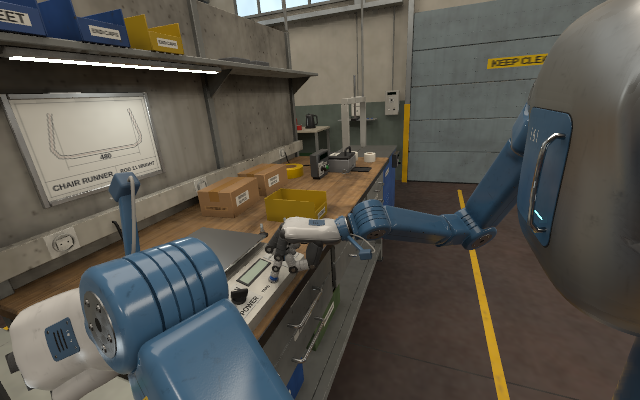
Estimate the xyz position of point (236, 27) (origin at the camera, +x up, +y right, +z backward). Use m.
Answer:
(0.997, -0.483, -1.674)

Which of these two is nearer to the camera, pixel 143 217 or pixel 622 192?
pixel 622 192

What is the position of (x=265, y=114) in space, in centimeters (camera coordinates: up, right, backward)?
(59.6, -38.0, -202.0)

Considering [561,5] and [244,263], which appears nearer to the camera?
[244,263]

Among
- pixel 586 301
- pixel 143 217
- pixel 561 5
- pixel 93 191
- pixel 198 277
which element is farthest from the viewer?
pixel 561 5

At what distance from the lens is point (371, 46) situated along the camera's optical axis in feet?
14.079

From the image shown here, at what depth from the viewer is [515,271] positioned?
226.8 cm

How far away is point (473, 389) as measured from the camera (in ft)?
4.604

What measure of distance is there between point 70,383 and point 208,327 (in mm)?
209

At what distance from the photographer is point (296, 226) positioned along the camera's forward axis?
0.695 meters

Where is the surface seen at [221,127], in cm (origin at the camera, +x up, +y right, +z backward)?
(40.4, -54.9, -161.4)

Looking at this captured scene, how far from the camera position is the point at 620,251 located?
308mm

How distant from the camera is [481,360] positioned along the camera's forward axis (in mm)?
1549

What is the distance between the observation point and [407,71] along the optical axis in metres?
4.126

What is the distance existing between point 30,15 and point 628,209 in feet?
3.650

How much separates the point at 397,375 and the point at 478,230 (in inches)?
40.26

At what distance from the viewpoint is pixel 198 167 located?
1476mm

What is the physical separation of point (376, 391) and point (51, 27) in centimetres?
183.1

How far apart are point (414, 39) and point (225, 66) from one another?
11.777 feet

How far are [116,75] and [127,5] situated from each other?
0.274 m

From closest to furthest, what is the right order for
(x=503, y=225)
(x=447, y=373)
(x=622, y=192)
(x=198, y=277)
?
(x=198, y=277) → (x=622, y=192) → (x=447, y=373) → (x=503, y=225)

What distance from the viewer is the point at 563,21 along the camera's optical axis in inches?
134.12

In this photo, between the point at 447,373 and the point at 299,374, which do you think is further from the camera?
the point at 447,373
